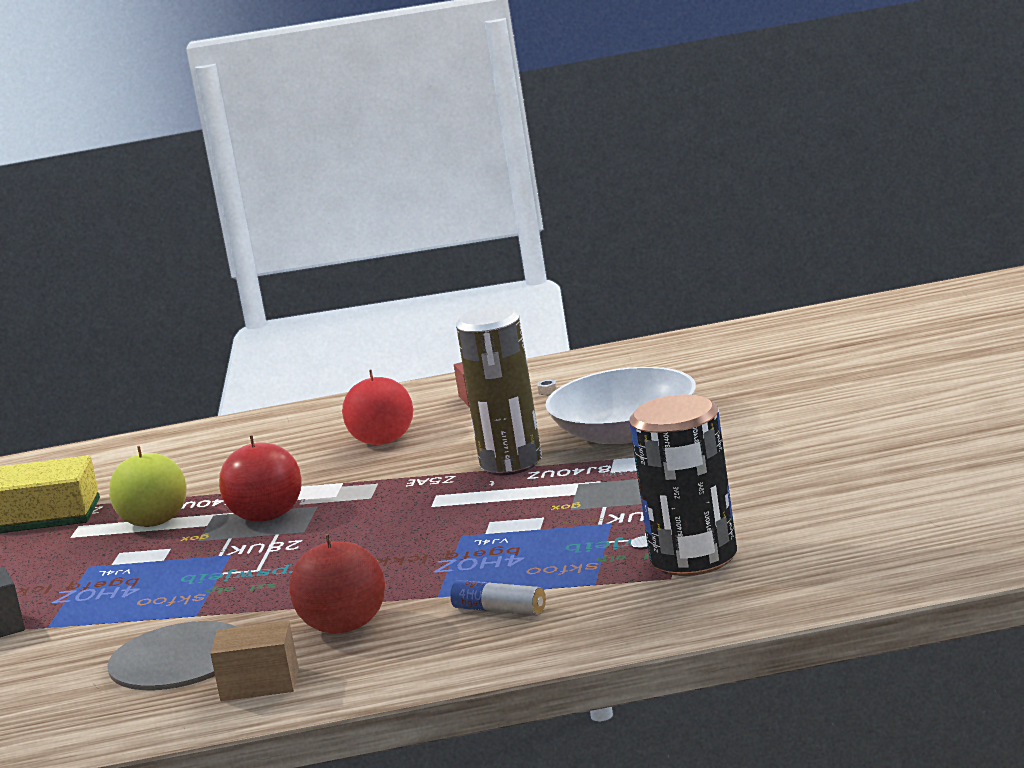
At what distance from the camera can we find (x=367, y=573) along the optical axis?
1974 millimetres

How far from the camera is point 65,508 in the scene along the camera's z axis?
7.486 ft

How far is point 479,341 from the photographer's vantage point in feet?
7.211

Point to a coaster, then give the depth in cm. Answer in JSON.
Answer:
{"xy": [166, 657], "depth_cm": 199.6}

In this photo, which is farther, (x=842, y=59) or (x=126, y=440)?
(x=842, y=59)

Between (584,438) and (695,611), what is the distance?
345 mm

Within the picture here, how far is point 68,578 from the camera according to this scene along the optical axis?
217.7cm

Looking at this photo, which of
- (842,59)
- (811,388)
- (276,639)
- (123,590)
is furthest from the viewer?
(842,59)

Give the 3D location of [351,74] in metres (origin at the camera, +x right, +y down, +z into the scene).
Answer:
(-0.208, -0.402, 3.497)

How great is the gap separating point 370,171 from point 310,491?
4.329 ft

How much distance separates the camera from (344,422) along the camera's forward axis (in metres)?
2.346

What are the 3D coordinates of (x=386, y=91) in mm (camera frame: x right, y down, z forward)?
(-163, -381, 3506)

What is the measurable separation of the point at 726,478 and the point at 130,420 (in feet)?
9.350

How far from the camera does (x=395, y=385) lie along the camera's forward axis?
233.9 cm

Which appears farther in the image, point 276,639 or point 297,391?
point 297,391

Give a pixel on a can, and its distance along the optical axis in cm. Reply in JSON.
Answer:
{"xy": [499, 390], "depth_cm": 221.2}

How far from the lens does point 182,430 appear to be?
2467 mm

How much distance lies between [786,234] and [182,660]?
3.289 meters

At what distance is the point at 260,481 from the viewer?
7.193 feet
